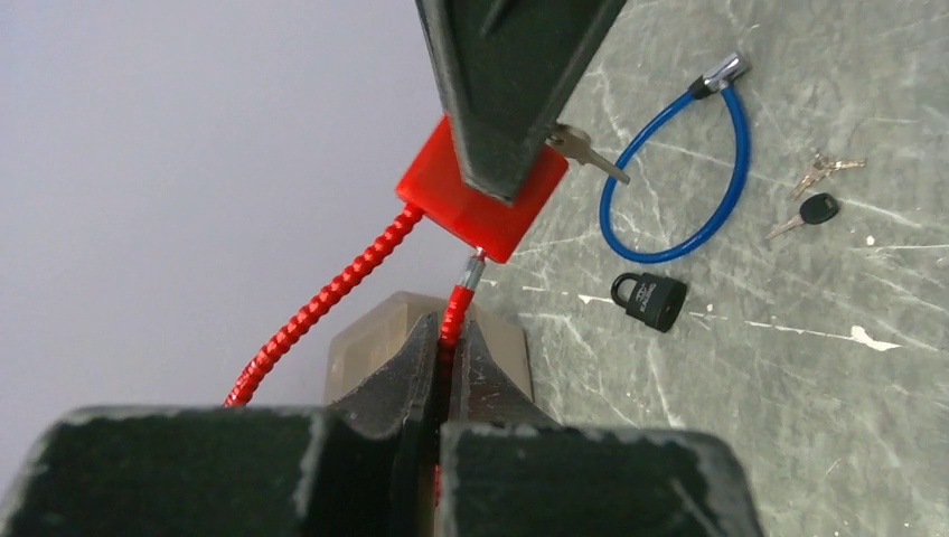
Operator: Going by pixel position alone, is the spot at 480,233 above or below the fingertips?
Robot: Above.
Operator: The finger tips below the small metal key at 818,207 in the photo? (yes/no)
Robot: Yes.
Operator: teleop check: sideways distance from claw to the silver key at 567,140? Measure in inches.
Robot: 1.2 in to the right.
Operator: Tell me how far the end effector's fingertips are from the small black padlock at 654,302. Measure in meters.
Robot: 0.411 m.
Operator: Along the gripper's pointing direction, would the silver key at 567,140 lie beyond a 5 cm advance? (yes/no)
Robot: No.
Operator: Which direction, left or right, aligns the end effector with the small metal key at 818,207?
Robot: Right.
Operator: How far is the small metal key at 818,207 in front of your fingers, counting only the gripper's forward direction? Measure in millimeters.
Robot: 241 mm.
